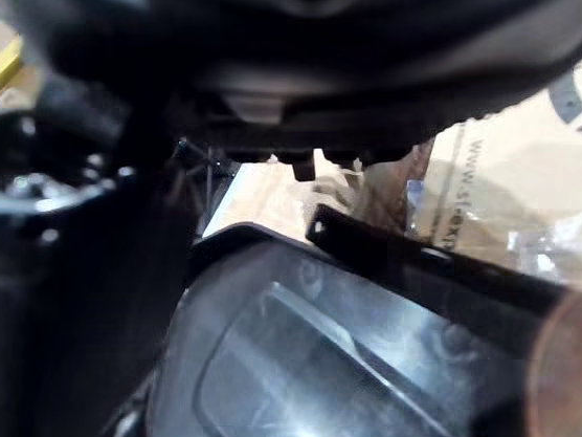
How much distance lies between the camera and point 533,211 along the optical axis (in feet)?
0.446

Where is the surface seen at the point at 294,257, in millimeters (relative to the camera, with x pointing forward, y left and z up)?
(169, -2, -21)

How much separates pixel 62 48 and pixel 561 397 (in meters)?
0.126

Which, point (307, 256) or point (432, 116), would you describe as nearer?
point (432, 116)

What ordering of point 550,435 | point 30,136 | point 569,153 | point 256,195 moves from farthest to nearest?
point 256,195
point 569,153
point 550,435
point 30,136

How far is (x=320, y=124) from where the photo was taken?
2.48 inches

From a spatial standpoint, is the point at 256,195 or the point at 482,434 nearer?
the point at 482,434

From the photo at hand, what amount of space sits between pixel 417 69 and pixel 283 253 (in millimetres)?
134

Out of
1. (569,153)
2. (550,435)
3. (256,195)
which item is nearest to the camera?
(550,435)

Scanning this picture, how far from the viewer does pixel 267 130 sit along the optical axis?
0.063m

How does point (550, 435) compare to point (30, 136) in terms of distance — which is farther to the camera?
point (550, 435)

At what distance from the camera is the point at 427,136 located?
0.228ft

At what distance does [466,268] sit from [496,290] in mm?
12

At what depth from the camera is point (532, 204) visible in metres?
0.137

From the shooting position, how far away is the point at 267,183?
26.3cm

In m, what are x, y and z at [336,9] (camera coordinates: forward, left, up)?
(0.043, -0.006, 0.028)

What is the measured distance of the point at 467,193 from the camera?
15.9 cm

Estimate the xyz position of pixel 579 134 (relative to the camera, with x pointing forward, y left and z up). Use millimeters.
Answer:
(139, -129, 38)

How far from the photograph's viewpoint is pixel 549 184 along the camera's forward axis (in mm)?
137

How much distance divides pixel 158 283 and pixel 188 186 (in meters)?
0.020

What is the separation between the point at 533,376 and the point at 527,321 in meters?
0.014

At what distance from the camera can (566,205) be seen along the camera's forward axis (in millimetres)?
128

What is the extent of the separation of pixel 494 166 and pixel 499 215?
0.029 metres
